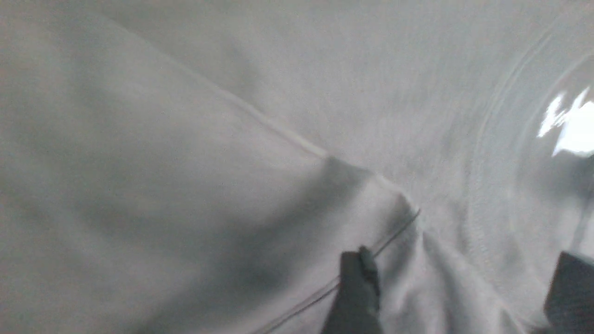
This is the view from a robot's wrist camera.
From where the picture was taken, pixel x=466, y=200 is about 20.2 cm away.
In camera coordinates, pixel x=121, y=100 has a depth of 17.2 cm.
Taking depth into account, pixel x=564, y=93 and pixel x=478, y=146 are 4.8 cm apart.
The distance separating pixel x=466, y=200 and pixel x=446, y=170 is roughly 1.9 cm.
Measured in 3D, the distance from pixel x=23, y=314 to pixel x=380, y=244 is 16.0 cm.
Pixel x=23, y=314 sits 18.1 cm from the camera.
